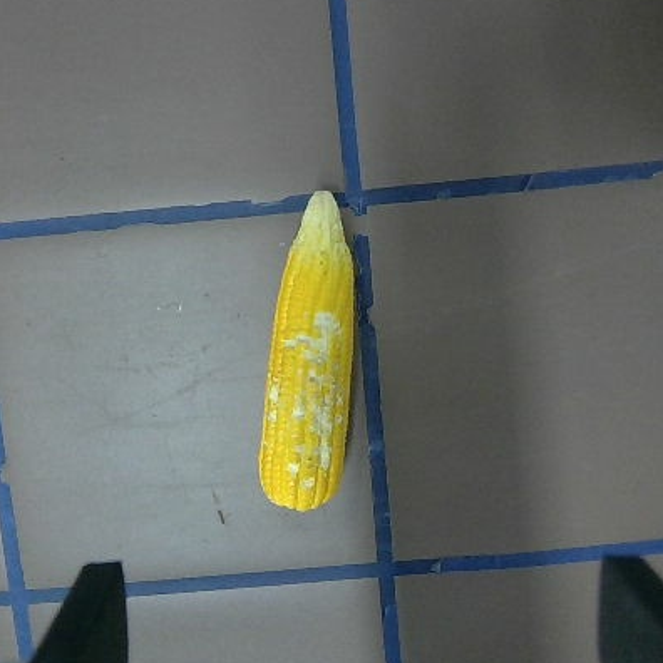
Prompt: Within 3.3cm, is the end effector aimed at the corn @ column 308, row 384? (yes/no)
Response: Yes.

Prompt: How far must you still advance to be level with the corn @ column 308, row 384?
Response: 280mm.

